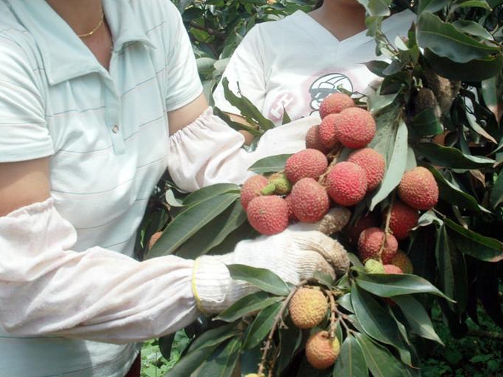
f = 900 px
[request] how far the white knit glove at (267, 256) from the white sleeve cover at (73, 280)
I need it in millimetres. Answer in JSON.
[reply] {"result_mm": 242}
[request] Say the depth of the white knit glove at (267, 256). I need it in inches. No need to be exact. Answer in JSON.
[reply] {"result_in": 45}
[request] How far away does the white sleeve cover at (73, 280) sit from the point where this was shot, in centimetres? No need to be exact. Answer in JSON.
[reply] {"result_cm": 110}
